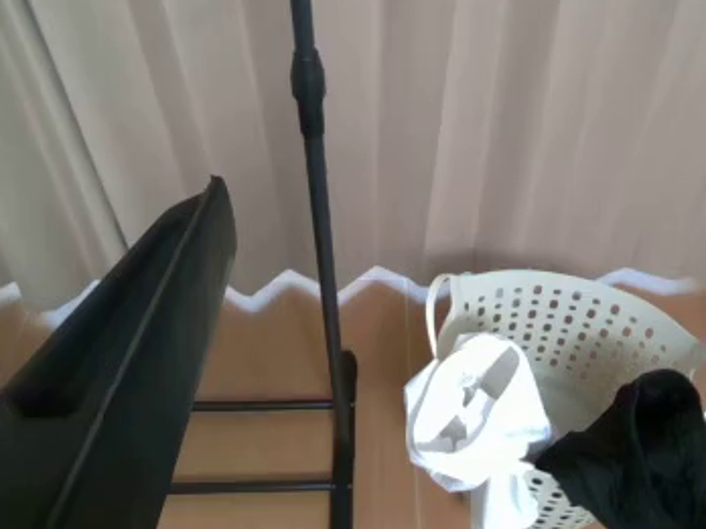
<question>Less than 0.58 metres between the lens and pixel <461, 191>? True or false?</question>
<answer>False.</answer>
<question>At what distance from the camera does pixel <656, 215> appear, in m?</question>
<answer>1.35</answer>
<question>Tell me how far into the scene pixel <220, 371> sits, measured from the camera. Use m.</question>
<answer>1.42</answer>
